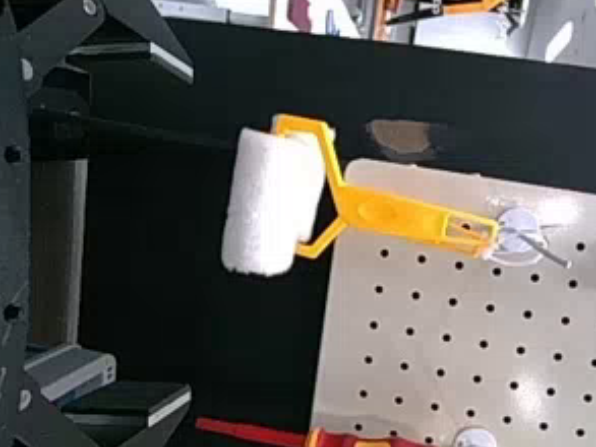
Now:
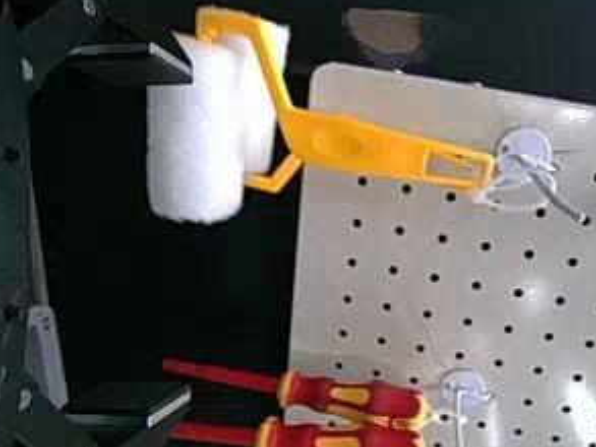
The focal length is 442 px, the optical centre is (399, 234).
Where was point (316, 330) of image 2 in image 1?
[338, 390]
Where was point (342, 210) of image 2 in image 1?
[367, 278]
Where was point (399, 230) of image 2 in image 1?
[415, 295]
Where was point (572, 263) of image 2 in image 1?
[565, 321]
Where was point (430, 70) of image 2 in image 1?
[438, 164]
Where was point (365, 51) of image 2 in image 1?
[384, 152]
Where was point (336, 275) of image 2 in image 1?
[359, 337]
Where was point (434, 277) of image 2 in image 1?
[446, 337]
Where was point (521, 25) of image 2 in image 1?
[508, 132]
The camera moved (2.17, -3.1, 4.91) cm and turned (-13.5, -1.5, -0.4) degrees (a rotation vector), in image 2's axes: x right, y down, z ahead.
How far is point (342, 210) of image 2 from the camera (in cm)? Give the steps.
Same point in image 1: (367, 278)
Lens distortion: small
Corrected for the turn = (367, 278) rotated by (13.5, 1.5, 0.4) degrees = (379, 173)
Parallax in x = 379 - 342 = 37 px
Pixels from centre = 379 - 399 = -20 px
Depth = (focal length · move right - pixels from centre · move ahead) / parallax = (442 · 2.17 - (-20) · 4.91) / 37 = (959.14 - (-98.2)) / 37 = 1057.34 / 37 = 28.6 cm
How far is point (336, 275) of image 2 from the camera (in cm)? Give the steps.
Same point in image 1: (359, 337)
Lens distortion: small
Corrected for the turn = (359, 337) rotated by (13.5, 1.5, 0.4) degrees = (371, 231)
Parallax in y = 231 - 275 = -44 px
Pixels from centre = 231 - 234 = -3 px
Depth = (focal length · move down - pixels from centre · move ahead) / parallax = (442 · (-3.1) - (-3) · 4.91) / (-44) = (-1370.2 - (-14.73)) / (-44) = -1355.47 / (-44) = 30.8 cm
